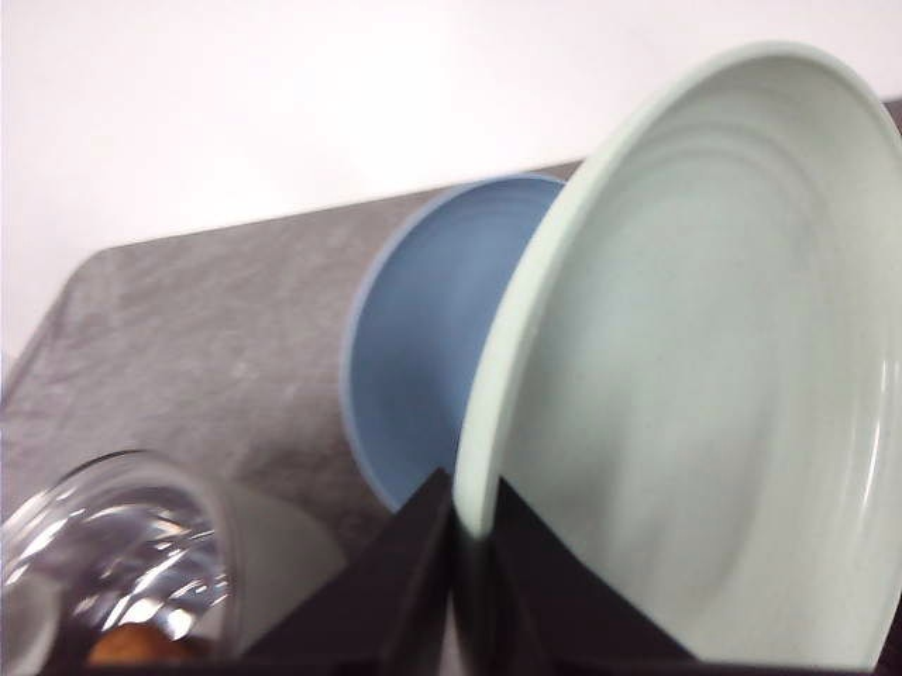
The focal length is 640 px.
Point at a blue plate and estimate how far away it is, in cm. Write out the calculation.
Pixel: (433, 288)
Edges: (368, 481), (482, 181)
Size in the image = sqrt((482 - 368)**2 + (481 - 181)**2) = 321 px
Real size ~ 16.0 cm
Distance = focal length * real size / size in the image = 640 * 16.0 / 321 = 31.9 cm
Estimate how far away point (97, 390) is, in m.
0.719
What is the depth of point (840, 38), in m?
0.428
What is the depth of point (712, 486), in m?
0.176
